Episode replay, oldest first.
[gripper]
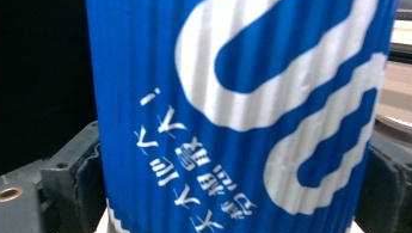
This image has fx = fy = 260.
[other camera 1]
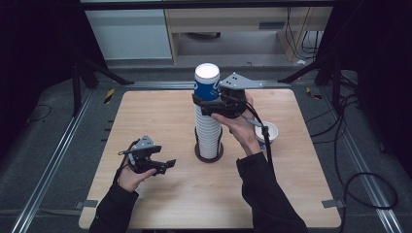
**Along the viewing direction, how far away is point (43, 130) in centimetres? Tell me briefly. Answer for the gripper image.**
Estimated at 115.7 centimeters.

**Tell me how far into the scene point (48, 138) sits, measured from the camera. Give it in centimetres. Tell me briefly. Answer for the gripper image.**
Maybe 118.7 centimeters.

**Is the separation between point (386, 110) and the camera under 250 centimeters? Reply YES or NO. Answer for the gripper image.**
YES

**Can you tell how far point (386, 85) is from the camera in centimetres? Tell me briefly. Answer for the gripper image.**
It's roughly 123.3 centimeters from the lens.

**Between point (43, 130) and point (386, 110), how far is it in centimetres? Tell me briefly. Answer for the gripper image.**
Close to 161.6 centimeters.

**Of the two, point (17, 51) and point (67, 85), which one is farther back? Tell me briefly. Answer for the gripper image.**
The farther one is point (67, 85).

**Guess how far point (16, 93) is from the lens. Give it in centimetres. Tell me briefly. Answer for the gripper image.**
The camera is 101.0 centimeters from point (16, 93).

